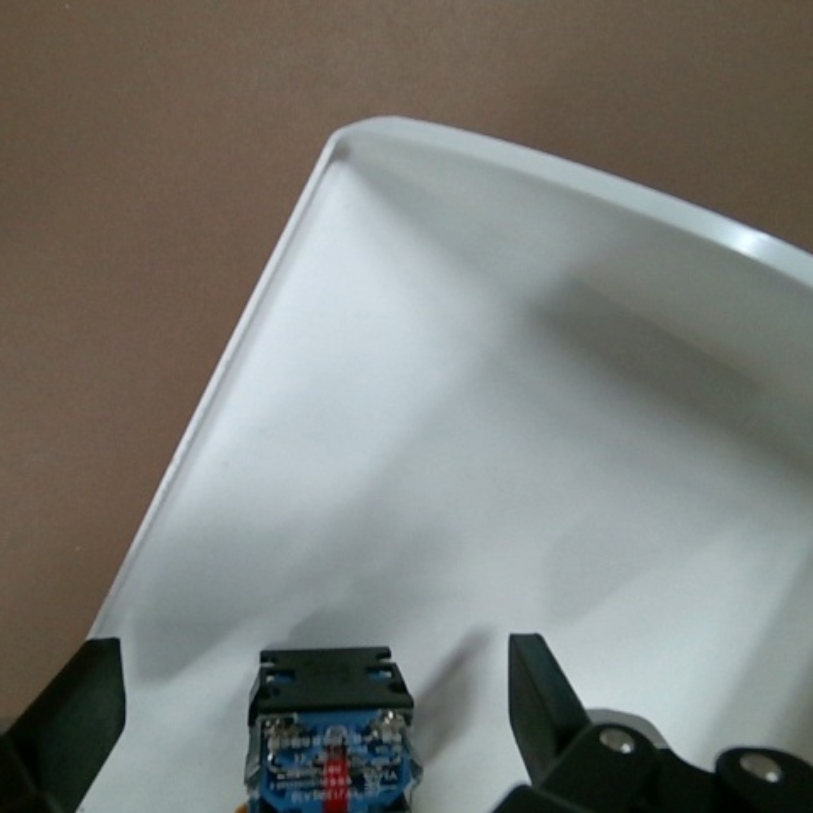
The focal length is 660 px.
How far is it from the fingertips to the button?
The gap is 0.030 meters.
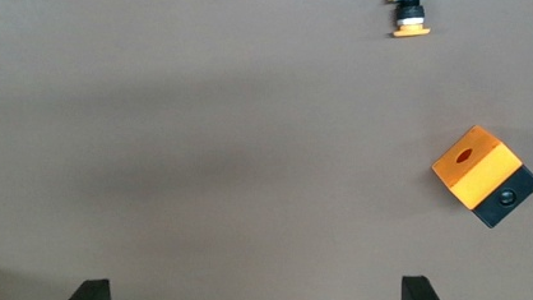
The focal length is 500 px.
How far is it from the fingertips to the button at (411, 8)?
The gap is 0.410 meters.
